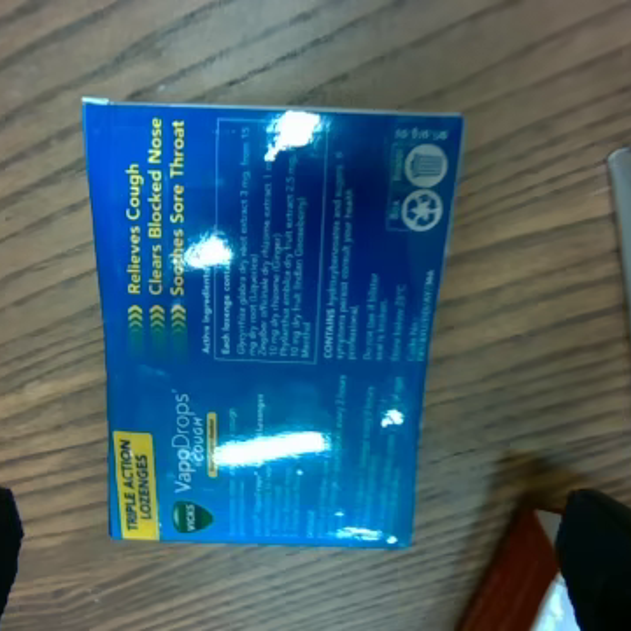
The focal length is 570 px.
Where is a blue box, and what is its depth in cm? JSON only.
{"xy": [272, 209], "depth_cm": 12.5}
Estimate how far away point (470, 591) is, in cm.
19.1
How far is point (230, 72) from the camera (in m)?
0.14
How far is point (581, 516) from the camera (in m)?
0.09
